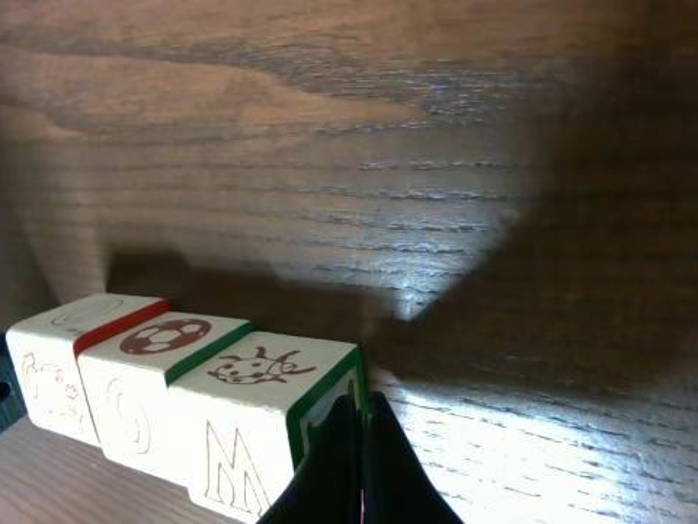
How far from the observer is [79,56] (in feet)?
0.41

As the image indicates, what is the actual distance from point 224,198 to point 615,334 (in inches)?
3.46

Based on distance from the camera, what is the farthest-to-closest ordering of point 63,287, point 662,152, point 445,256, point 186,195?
point 63,287 → point 186,195 → point 445,256 → point 662,152

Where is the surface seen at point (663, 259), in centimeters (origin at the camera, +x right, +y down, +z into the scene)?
(5.0, 0.0, 7.4)

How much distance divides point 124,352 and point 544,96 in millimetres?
100

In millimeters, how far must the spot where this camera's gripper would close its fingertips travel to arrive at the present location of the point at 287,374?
17

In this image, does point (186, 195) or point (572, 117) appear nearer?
point (572, 117)

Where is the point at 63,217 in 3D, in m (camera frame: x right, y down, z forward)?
(-0.090, -0.014, 0.149)

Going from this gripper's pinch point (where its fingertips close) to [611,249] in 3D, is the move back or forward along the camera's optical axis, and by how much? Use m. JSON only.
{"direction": "back", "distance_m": 0.017}

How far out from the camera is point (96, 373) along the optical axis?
107mm

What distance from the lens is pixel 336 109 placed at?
0.10 m

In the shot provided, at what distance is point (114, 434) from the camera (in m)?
0.11

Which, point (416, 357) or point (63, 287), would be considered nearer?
point (416, 357)

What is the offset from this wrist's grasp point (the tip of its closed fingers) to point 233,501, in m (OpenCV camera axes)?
(-0.023, 0.013, -0.002)

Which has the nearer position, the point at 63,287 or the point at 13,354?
the point at 13,354

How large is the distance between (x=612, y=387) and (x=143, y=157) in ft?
0.40

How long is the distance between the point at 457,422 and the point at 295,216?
0.06 m

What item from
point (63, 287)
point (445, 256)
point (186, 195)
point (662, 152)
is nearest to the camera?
point (662, 152)

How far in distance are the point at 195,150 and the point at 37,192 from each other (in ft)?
0.24

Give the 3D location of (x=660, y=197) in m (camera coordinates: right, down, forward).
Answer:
(0.049, -0.010, 0.072)

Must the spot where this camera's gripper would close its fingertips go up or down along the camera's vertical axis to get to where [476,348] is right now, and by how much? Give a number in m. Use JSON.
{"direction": "up", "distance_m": 0.017}

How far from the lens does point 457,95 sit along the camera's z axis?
83 millimetres

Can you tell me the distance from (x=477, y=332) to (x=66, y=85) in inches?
5.06

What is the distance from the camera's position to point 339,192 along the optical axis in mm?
99

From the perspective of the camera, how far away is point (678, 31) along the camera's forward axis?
6.6cm

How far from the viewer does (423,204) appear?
0.298ft

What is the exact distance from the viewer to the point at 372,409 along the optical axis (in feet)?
0.28
